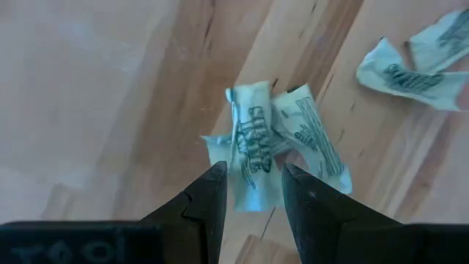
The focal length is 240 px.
If the gripper heads right from where it is now, is it moving toward the thin white packet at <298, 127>? Write 1 for yes and 0 for no.

1

In this gripper-camera shot, is the paper at <438, 46> positioned more than 300 millimetres from the fingertips, measured point to point? Write 1 for yes and 0 for no.

0

is the thin white packet down or up from the paper at <438, 46> in the photo? one word answer

down

Is 30 millimetres of forward travel too little to carry the fingertips to the point where they line up with the thin white packet? Write 1 for yes and 0 for no.

0

